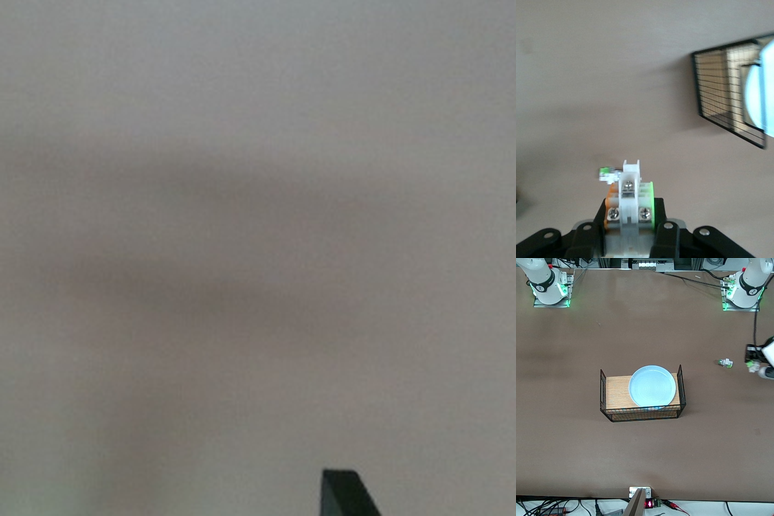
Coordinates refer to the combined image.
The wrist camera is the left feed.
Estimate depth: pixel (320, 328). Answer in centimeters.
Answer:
65.8 centimeters
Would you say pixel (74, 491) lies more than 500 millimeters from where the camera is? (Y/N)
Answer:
Y
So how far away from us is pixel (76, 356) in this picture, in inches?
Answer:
25.4 inches
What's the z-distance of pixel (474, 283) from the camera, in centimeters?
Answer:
65.8 centimeters
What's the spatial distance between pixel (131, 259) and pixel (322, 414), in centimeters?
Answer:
23.3 centimeters
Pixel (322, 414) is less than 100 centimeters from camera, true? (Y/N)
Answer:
Y
